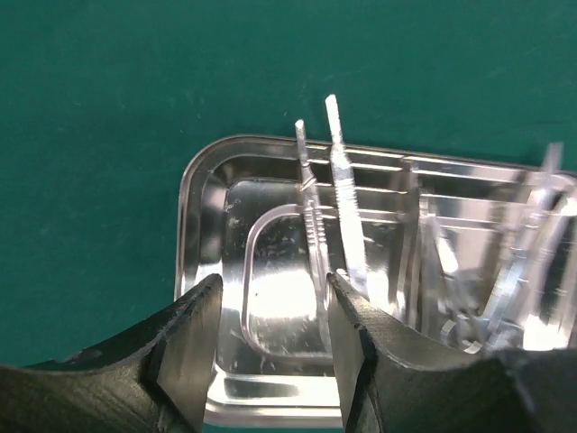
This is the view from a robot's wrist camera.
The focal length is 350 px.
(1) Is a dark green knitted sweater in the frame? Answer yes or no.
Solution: no
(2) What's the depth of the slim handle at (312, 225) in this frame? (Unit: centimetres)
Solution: 19.6
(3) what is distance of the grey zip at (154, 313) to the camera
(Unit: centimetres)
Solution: no grey zip in view
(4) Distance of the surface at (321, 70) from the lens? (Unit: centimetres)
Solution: 18.2
